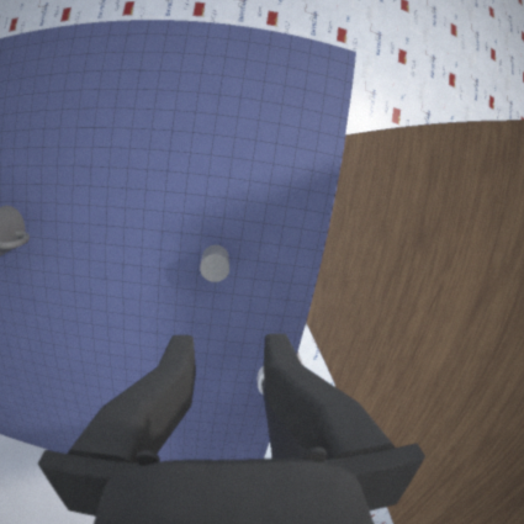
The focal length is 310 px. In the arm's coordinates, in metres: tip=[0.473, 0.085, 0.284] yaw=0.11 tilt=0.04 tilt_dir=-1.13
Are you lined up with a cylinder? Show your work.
Cylinder: pixel (215, 263)
Where the gripper would land: (224, 215)
Gap right in the picture: about -0.013 m
Gap up in the picture: about -0.056 m
Picture right, in the arm's axes = (cos(yaw), sin(yaw)) = (cos(0.11), sin(0.11)) = (0.994, 0.110)
Picture up, in the arm's axes = (-sin(yaw), cos(yaw)) = (-0.110, 0.994)
Move = gap right * picture right + gap up * picture up = -0.013 * (0.994, 0.110) + (-0.056) * (-0.110, 0.994) = (-0.007, -0.057) m
New position = tip + move = (0.473, 0.085) + (-0.007, -0.057) = (0.466, 0.028) m
Distance to move = sqrt((-0.007)^2 + (-0.057)^2) = 0.057 m
Lined up (within 0.02 m)? 0.057 >= 0.02, so no
